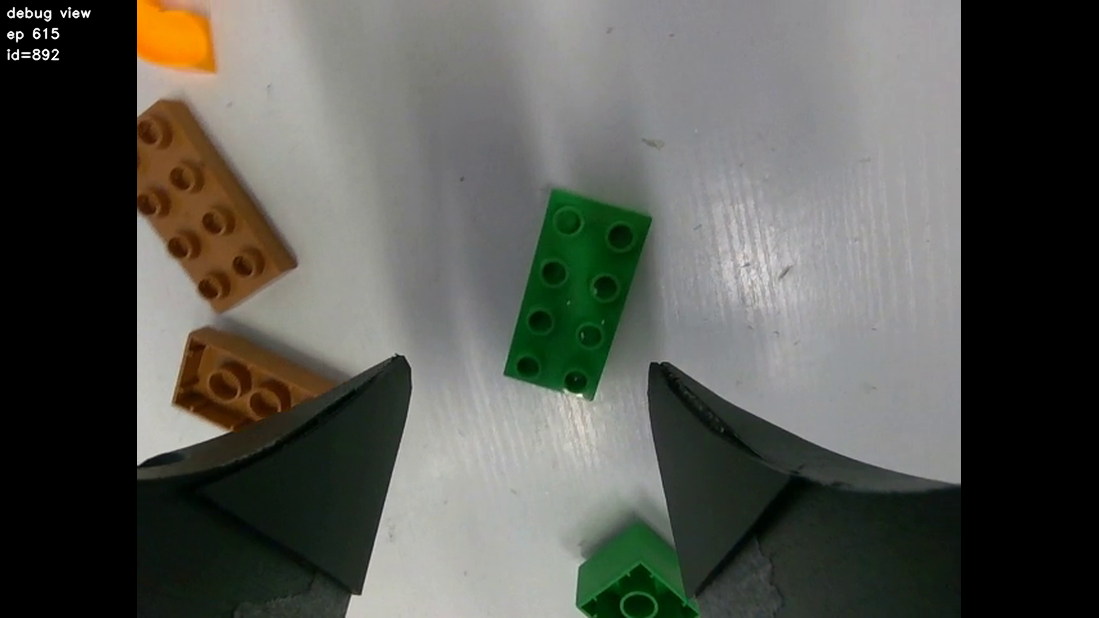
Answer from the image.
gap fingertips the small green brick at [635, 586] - 0.090 m.
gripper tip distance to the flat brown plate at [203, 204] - 0.120 m.
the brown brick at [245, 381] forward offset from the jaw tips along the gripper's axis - 0.012 m.
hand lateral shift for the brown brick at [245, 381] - Left 0.103 m.
